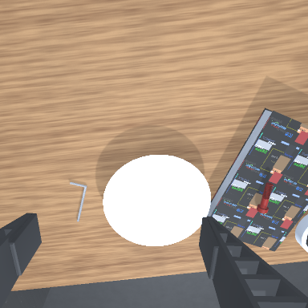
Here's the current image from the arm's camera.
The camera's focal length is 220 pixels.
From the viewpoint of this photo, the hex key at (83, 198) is 34 cm away.
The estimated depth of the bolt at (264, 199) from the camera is 33 cm.
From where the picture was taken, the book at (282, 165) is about 33 cm away.
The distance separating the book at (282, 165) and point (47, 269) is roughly 44 cm.
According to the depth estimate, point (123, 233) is 36 cm from the camera.
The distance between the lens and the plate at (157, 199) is 35 cm.
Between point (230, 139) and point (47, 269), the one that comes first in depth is point (230, 139).
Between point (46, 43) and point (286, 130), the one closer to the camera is point (46, 43).
